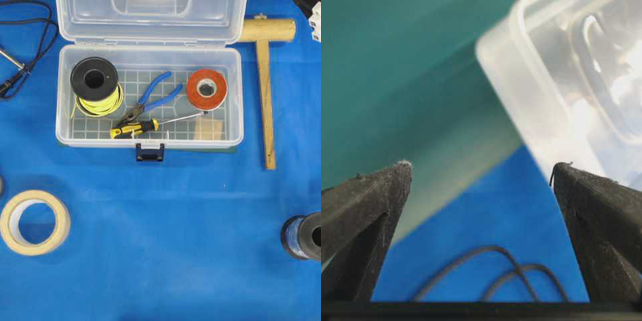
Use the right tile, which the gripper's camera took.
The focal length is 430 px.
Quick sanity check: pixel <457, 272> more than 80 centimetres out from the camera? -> nope
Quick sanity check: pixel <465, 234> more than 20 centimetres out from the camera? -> yep
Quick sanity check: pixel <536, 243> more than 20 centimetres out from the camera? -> yep
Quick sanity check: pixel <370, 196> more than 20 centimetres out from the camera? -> nope
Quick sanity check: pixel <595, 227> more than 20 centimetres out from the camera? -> nope
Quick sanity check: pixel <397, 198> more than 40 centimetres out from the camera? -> nope
